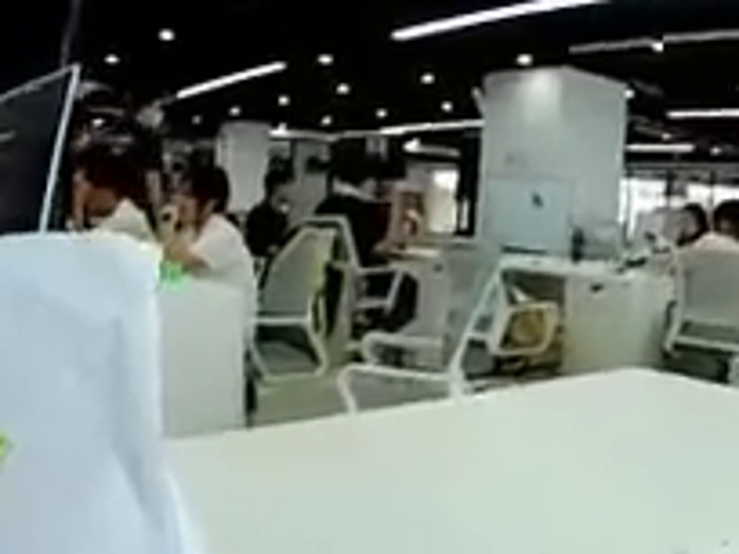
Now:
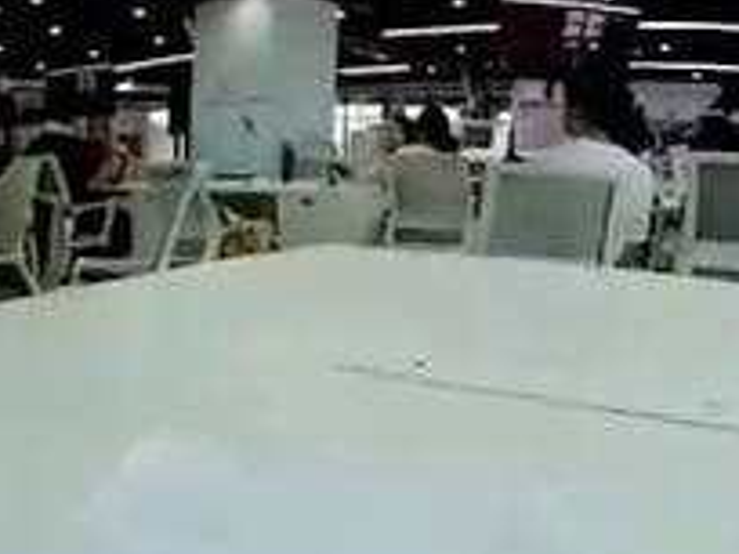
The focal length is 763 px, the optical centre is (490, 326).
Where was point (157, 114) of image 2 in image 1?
[444, 175]
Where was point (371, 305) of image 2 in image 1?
[691, 466]
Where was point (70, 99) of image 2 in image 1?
[359, 160]
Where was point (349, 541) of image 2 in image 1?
out of view
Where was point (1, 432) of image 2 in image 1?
out of view
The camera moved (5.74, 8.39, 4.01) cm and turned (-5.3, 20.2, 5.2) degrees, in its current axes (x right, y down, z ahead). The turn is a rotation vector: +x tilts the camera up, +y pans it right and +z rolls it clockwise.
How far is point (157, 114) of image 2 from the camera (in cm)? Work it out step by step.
Match in image 1: (444, 175)
Lens distortion: too large to triangulate
Depth: about 498.3 cm
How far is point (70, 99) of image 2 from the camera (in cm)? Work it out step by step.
Match in image 1: (359, 160)
Lens distortion: too large to triangulate
Depth: about 450.5 cm
